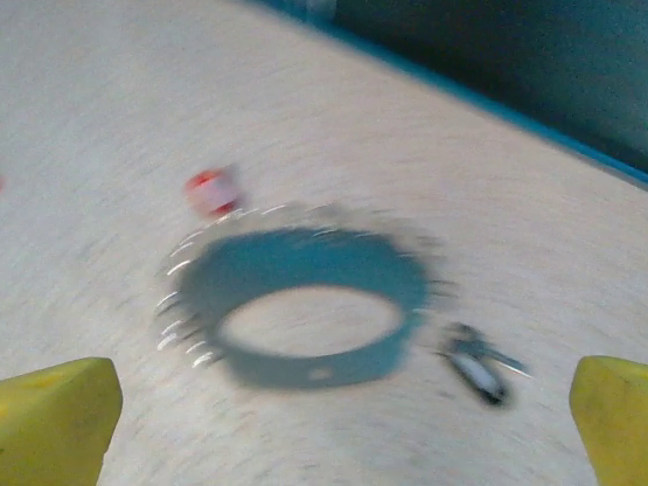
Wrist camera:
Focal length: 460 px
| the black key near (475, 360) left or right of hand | Right |
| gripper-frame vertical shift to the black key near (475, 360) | Down 14.1 cm |
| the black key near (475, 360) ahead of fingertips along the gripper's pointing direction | 14.9 cm |
